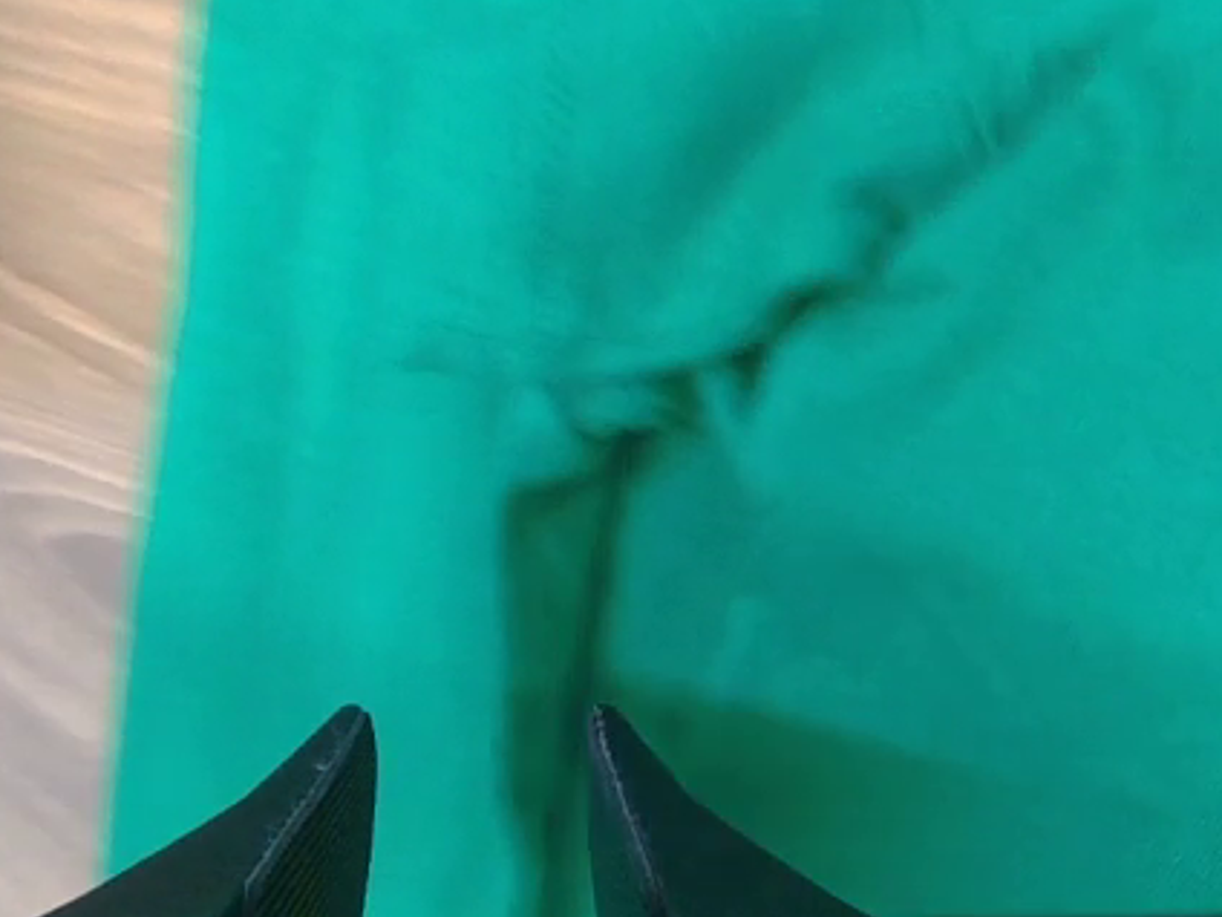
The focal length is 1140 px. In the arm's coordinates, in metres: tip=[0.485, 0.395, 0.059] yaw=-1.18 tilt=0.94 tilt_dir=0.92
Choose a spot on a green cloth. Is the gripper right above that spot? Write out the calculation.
Green cloth: at (843, 330)
Spot straight below the gripper: (584, 694)
Gap right in the picture ≈ 0.040 m
Gap up in the picture ≈ 0.050 m
Picture right, in the arm's axes = (cos(yaw), sin(yaw)) = (cos(-1.18), sin(-1.18)) = (0.381, -0.925)
Picture up, in the arm's axes = (-sin(yaw), cos(yaw)) = (0.925, 0.381)
Move = gap right × picture right + gap up × picture up = 0.040 × (0.381, -0.925) + 0.050 × (0.925, 0.381) = (0.061, -0.018) m
New position = tip + move = (0.485, 0.395) + (0.061, -0.018) = (0.546, 0.377) m
Length of the move = √(0.061² + (-0.018)²) = 0.064 m
Lined up (within 0.02 m)? 0.064 ≥ 0.02, so no
